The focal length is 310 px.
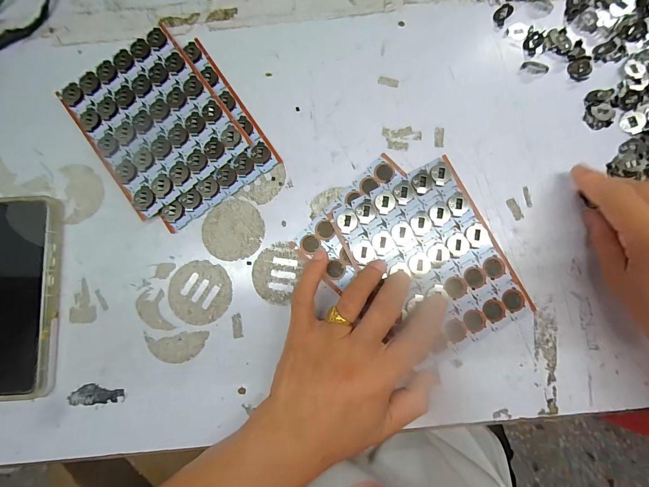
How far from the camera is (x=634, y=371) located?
252 mm

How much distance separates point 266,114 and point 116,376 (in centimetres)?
26.1

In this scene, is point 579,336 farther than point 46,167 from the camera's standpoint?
No

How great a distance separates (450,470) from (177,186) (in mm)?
325

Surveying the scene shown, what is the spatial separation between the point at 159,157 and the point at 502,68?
12.78 inches

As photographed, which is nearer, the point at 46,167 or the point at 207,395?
the point at 207,395

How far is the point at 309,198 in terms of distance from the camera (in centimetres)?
27.6

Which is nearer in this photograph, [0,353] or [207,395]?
[207,395]

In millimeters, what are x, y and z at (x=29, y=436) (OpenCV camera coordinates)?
(-243, 159, 255)

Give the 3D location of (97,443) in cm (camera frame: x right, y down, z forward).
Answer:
(-18.6, 16.4, 25.3)

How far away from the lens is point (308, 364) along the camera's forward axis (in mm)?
213

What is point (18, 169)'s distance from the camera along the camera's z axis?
28.4 centimetres

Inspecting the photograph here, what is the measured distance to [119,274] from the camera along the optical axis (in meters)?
0.271

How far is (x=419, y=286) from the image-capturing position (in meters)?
0.260

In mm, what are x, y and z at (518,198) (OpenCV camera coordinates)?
(171, -39, 272)

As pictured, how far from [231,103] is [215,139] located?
0.133 ft

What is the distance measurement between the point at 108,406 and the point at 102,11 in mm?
373

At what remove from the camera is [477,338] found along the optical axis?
25.2cm

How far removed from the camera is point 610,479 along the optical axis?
956 mm

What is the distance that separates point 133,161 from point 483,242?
312 millimetres

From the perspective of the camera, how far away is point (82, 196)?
0.937 ft
